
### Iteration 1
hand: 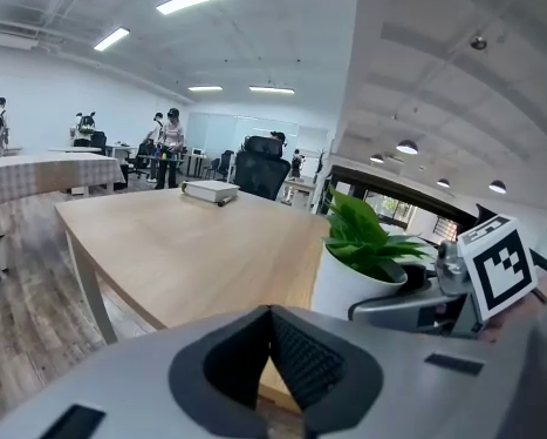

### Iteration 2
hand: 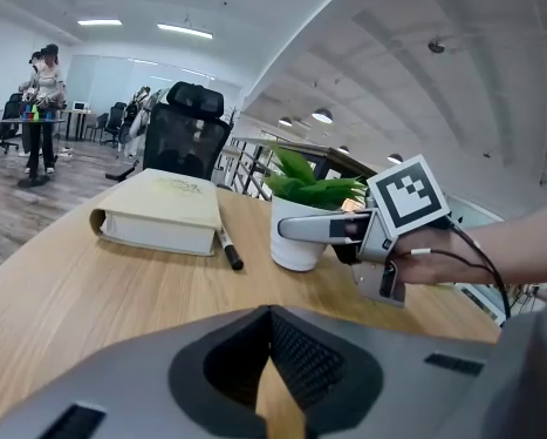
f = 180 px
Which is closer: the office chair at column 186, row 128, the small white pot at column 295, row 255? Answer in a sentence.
Of the small white pot at column 295, row 255 and the office chair at column 186, row 128, the one nearer the lens is the small white pot.
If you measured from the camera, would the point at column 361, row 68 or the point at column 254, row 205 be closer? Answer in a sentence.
Between the point at column 361, row 68 and the point at column 254, row 205, the one closer to the camera is the point at column 254, row 205.
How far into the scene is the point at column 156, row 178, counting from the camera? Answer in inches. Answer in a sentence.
The point at column 156, row 178 lies at roughly 11.4 in from the camera.
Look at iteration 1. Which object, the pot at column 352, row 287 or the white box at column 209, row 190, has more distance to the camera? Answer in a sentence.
Depth comparison of the pot at column 352, row 287 and the white box at column 209, row 190: the farther is the white box.
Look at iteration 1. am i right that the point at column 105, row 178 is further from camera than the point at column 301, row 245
Yes
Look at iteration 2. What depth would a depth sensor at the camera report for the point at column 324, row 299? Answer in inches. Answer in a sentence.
The distance between the lens and the point at column 324, row 299 is 9.1 in.
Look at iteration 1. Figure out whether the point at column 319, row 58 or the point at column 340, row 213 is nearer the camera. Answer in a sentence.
The nearer to the camera, of the point at column 340, row 213 and the point at column 319, row 58, is the point at column 340, row 213.
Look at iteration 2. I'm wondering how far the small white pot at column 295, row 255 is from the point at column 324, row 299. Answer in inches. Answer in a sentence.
The straight-line distance between the point at column 324, row 299 and the small white pot at column 295, row 255 is 3.0 in.
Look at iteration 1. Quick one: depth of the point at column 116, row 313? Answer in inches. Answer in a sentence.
Looking through the camera, the point at column 116, row 313 is about 28.4 in away.
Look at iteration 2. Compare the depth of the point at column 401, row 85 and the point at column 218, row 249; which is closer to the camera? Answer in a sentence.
Looking at the point at column 401, row 85 and the point at column 218, row 249, the camera sits closer to the point at column 218, row 249.
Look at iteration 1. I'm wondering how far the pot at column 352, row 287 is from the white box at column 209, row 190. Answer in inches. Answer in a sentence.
The straight-line distance between the white box at column 209, row 190 and the pot at column 352, row 287 is 22.5 in.
